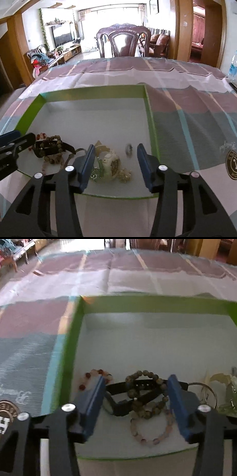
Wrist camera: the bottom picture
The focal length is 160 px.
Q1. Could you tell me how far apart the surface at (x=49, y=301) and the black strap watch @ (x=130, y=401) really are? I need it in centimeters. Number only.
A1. 29.9

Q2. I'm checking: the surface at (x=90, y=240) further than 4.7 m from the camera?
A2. nope

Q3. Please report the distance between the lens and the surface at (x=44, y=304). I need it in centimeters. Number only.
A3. 32.7

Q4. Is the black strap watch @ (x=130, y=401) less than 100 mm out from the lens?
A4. nope

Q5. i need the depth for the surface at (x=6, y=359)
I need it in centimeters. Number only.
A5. 23.9

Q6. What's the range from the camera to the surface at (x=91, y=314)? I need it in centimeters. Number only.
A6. 24.3

